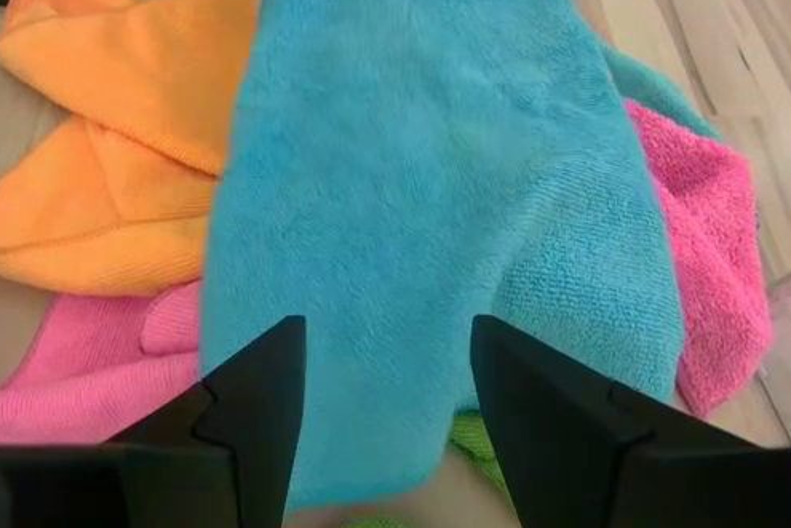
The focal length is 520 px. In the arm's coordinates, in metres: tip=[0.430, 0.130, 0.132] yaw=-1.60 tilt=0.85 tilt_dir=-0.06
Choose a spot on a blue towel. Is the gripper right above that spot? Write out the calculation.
Blue towel: pixel (432, 196)
Where the gripper would land: (366, 411)
Offset right in the image ≈ 0.028 m
Offset up in the image ≈ 0.084 m
Image right, in the arm's axes = (cos(yaw), sin(yaw)) = (cos(-1.60), sin(-1.60)) = (-0.029, -1.000)
Image up, in the arm's axes = (-sin(yaw), cos(yaw)) = (1.000, -0.029)
Move = offset right × image right + offset up × image up = 0.028 × (-0.029, -1.000) + 0.084 × (1.000, -0.029) = (0.083, -0.030) m
New position = tip + move = (0.430, 0.130) + (0.083, -0.030) = (0.513, 0.100) m
Length of the move = √(0.083² + (-0.030)²) = 0.088 m
Lined up (within 0.02 m)? 0.088 ≥ 0.02, so no
